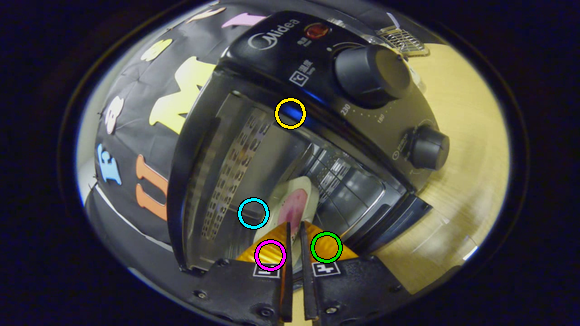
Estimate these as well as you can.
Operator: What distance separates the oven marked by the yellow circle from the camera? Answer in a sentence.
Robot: The depth is 63 millimetres.
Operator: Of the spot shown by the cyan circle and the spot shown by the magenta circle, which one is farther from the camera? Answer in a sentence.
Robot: It would be the spot shown by the cyan circle.
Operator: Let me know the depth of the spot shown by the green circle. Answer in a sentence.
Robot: The camera is 90 millimetres from the spot shown by the green circle.
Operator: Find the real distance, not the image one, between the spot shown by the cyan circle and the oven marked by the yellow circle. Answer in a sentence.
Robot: It's about 372 millimetres.
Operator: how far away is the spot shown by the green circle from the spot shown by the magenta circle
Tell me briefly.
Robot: About 41 millimetres, straight-line.
